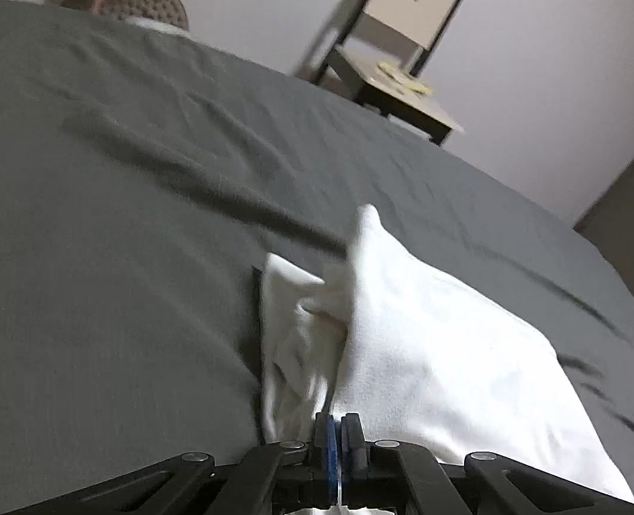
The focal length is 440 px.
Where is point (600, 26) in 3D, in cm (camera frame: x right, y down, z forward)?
(132.0, -117.7, 158.7)

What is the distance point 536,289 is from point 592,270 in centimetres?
39.4

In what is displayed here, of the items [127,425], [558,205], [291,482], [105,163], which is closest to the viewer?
[291,482]

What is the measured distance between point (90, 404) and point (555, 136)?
2.372 metres

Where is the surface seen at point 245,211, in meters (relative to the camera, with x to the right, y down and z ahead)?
(-0.045, -0.030, 0.273)

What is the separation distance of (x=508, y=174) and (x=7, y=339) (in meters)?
2.311

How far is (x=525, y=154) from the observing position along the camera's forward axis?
6.707 ft

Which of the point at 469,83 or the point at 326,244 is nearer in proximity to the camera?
the point at 326,244

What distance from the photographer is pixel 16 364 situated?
0.133 meters

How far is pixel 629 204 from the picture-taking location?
215.9 centimetres

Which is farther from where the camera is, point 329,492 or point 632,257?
point 632,257

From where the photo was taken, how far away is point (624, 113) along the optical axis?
76.39 inches

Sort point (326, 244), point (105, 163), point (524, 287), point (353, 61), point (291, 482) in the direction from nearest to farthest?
point (291, 482) < point (105, 163) < point (326, 244) < point (524, 287) < point (353, 61)

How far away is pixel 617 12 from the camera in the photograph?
1.535 meters

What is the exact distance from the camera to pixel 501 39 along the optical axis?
160.7 centimetres

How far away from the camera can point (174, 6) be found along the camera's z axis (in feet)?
4.218

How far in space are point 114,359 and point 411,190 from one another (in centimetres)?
35.4

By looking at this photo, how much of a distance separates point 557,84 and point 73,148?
2165 millimetres

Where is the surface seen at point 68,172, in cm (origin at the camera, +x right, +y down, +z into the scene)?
(-13.7, -5.1, 21.6)

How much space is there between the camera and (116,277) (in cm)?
18.9

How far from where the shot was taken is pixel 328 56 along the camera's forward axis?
4.761 ft

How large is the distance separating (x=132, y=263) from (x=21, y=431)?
10.0cm
